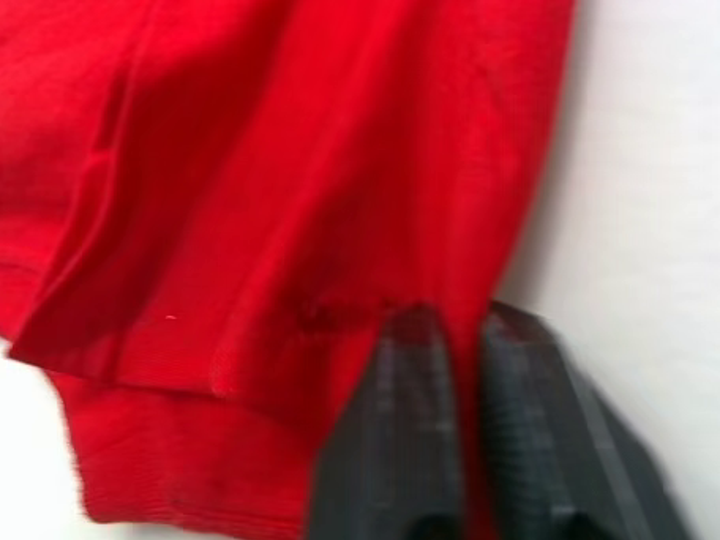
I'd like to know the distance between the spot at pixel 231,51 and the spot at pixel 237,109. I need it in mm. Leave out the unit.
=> 12
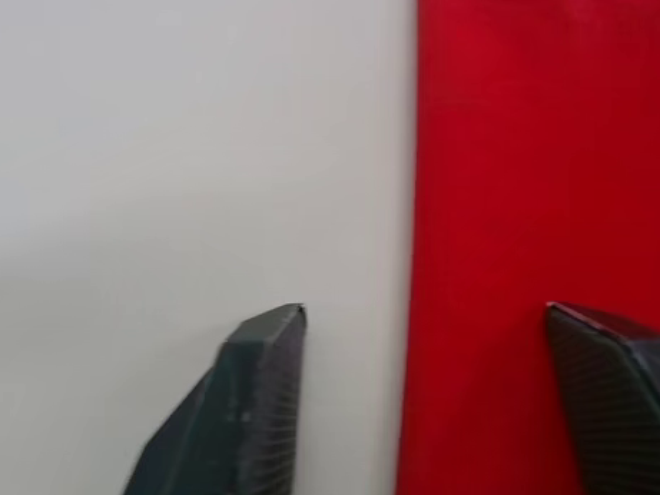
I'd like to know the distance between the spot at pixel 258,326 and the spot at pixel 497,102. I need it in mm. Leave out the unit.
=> 70
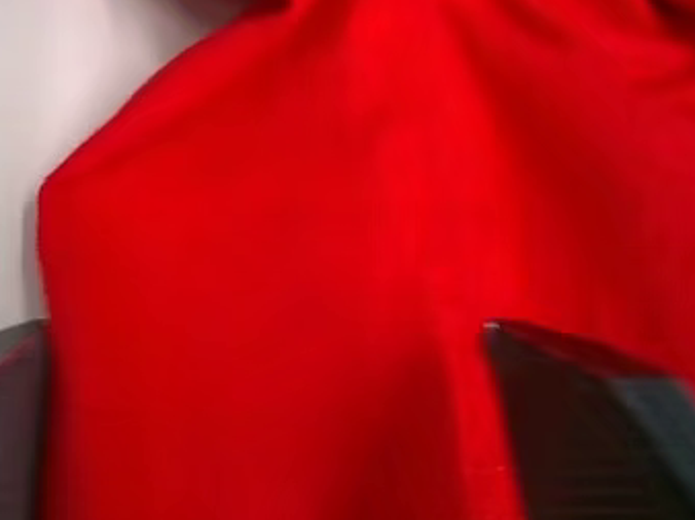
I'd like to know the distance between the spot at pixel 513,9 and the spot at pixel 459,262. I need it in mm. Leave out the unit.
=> 53
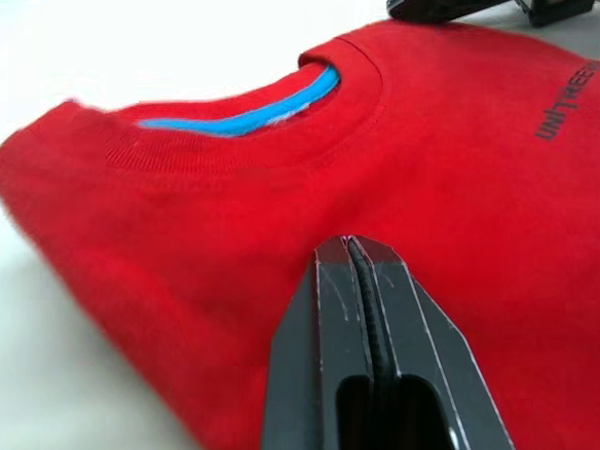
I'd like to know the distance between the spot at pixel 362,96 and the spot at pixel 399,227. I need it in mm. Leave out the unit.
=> 61
